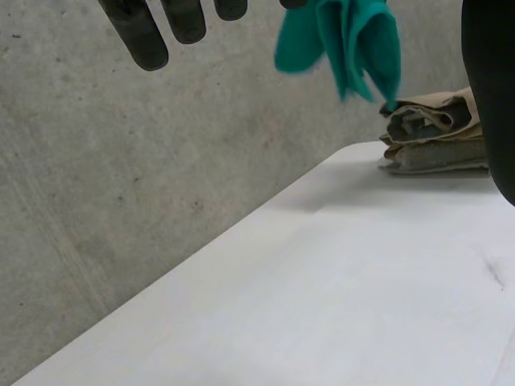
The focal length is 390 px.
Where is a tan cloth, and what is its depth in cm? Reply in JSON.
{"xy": [435, 134], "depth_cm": 61.6}
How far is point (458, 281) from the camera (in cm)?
39.8
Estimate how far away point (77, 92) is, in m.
0.596
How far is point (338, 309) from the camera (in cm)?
42.3
